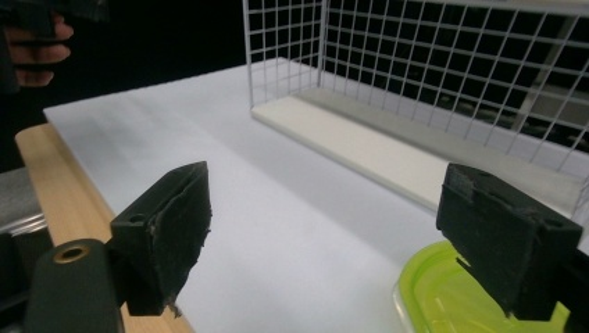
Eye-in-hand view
(1) From this vantage point, how far off is the surface at <388, 188>?
Solution: 329 millimetres.
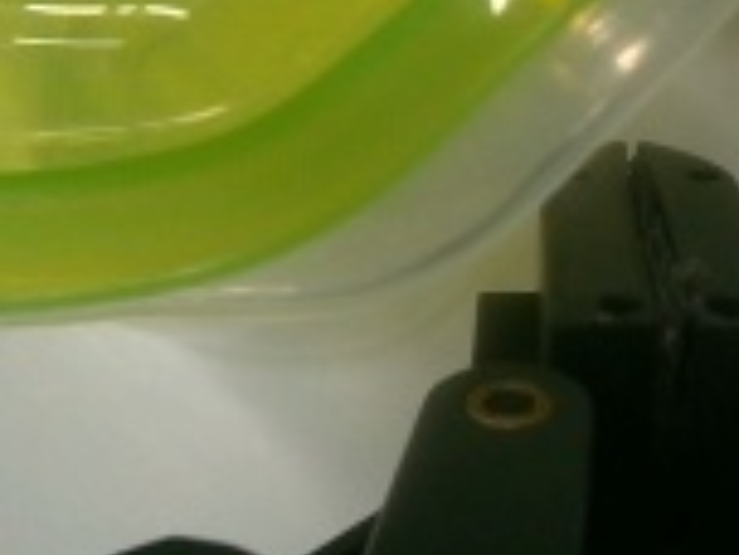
(2) From this vantage point, how far off is the surface at <245, 80>?
Solution: 112 millimetres.
